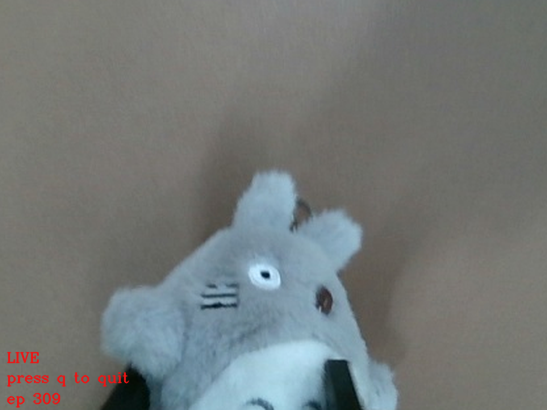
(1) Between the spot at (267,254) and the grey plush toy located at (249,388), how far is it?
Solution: about 39 millimeters
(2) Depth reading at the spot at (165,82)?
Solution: about 194 millimeters
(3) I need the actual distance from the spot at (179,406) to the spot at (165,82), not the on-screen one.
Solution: about 118 millimeters
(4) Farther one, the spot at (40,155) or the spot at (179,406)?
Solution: the spot at (40,155)
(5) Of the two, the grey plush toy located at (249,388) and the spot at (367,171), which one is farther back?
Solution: the spot at (367,171)
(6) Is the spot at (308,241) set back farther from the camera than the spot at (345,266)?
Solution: no
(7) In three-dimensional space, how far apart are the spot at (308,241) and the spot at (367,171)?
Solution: about 48 millimeters
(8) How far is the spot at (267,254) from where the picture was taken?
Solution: about 152 millimeters
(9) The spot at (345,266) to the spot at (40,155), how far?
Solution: about 129 millimeters
